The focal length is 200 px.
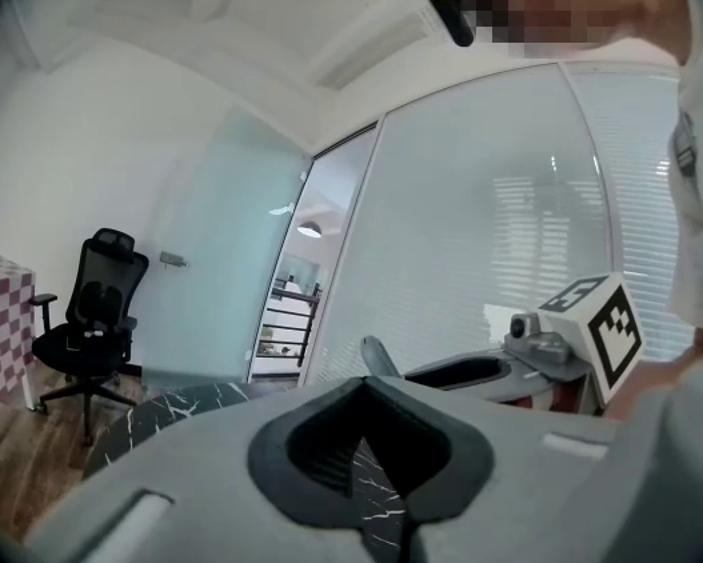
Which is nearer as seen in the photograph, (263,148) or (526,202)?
(526,202)

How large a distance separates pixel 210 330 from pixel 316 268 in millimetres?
1354

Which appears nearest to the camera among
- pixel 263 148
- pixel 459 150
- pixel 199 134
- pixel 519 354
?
pixel 519 354

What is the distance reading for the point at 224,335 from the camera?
5.118 ft

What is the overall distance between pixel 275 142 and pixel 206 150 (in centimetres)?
62.4

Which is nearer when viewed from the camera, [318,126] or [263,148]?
[263,148]

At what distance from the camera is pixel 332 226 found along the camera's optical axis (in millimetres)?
2503

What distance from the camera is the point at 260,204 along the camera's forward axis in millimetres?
1631

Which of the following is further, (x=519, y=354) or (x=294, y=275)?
(x=294, y=275)

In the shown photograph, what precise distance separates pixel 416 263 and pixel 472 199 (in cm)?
32.9

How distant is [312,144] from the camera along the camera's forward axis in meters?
1.917

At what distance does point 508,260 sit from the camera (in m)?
0.525

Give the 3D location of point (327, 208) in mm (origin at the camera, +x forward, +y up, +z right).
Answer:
(2450, 915, -306)

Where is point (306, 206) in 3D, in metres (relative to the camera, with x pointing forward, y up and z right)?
(2.284, 0.890, -0.540)

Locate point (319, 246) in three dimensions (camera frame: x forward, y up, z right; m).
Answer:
(2.455, 0.437, -0.396)

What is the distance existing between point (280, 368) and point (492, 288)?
2.382m

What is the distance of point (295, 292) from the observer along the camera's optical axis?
2.238m

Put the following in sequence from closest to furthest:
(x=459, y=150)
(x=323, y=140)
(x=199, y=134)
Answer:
(x=459, y=150)
(x=199, y=134)
(x=323, y=140)

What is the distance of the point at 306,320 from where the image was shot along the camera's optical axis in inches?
92.82

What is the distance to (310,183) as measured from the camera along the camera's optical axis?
2147 millimetres

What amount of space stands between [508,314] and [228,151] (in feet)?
6.815

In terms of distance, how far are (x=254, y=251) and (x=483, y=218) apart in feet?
5.495

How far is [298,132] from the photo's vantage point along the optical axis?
1.795 metres
